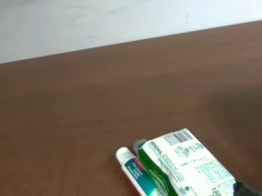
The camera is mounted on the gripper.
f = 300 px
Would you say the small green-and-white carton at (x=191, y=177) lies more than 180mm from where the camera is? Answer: yes
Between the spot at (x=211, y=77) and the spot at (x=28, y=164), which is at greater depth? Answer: The spot at (x=211, y=77) is further.
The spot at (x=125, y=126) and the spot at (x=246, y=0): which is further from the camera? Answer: The spot at (x=246, y=0) is more distant.
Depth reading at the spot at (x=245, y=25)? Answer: 617mm from the camera.
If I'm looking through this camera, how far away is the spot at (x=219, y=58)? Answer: About 514mm from the camera.
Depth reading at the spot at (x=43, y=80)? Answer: 527mm, roughly.
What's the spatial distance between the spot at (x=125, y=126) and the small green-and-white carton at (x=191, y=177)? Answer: Straight line: 153mm.
